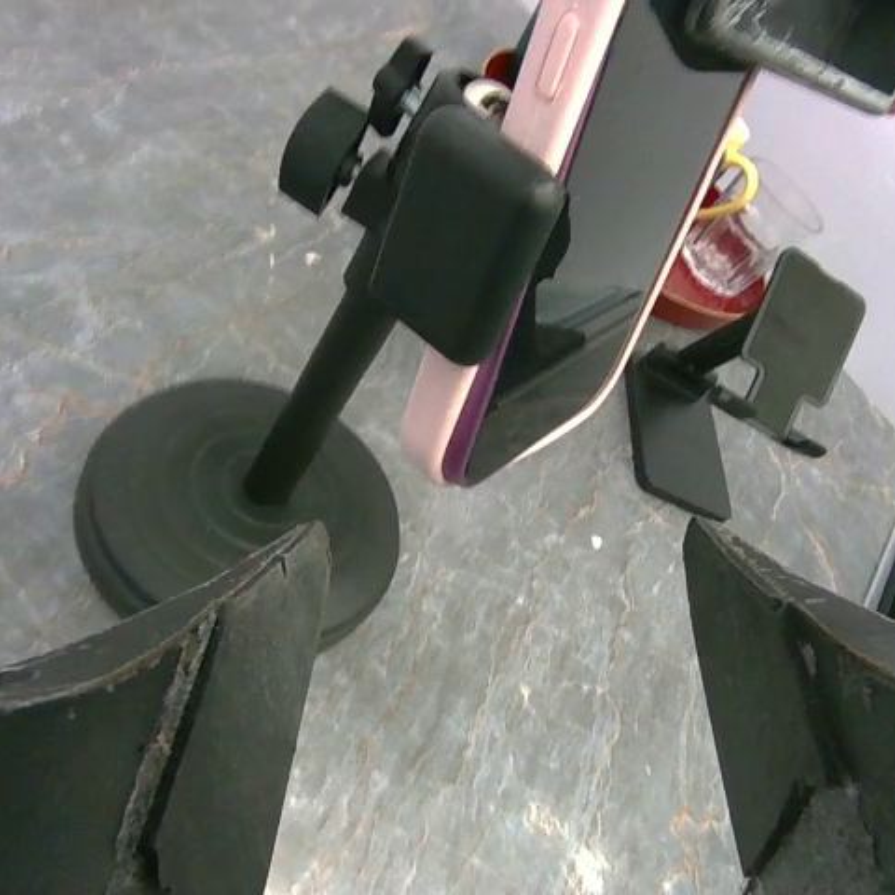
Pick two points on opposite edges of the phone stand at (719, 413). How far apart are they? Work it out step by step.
True size ~ 15.7 cm
Endpoints: (636, 474), (864, 309)
Size in the image = sqrt((864 - 636)**2 + (474 - 309)**2) = 281 px
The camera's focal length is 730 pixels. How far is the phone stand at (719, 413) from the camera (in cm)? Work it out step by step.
Distance from the camera = focal length * true size / size in the image = 730 * 15.7 / 281 = 40.8 cm
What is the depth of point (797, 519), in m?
0.503
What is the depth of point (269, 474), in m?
0.242
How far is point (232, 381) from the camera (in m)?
0.285
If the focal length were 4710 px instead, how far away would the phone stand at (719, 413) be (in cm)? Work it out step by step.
Distance from the camera = focal length * true size / size in the image = 4710 * 15.7 / 281 = 263.2 cm
